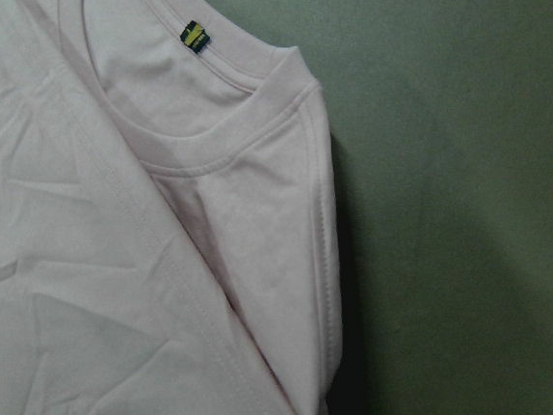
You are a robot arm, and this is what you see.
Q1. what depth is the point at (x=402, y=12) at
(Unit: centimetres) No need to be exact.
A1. 21

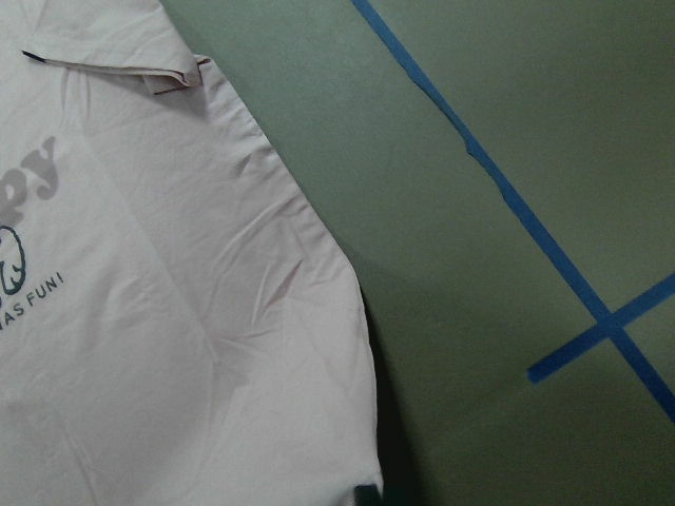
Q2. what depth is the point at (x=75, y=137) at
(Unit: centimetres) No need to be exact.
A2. 39

